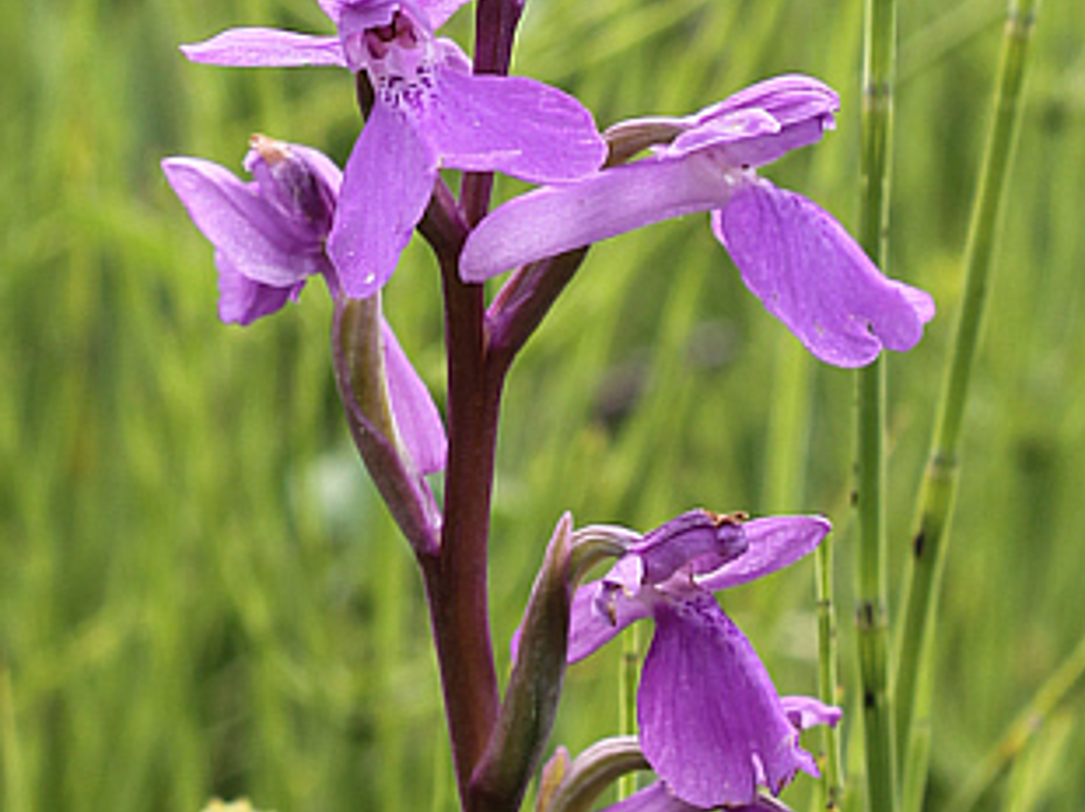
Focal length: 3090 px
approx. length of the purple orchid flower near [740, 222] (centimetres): 3.0
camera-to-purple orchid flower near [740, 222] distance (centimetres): 21.6
